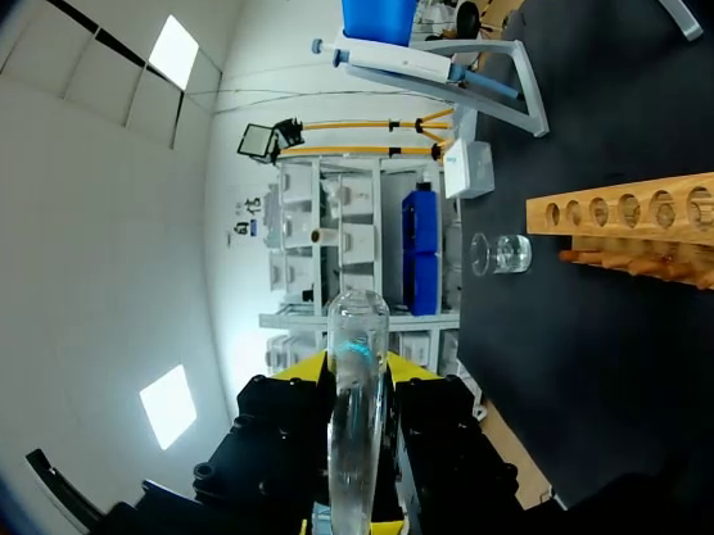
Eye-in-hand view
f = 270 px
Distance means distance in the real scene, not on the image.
### Can you measure the point at (x=229, y=117) to the point at (x=421, y=169)? Tell me briefly.
Just about 202 cm.

### depth from camera for the point at (x=222, y=119)
Tell me briefly.
Around 228 cm.

### Let me know the depth of the point at (x=421, y=169). Tell me briefly.
Roughly 213 cm from the viewpoint.

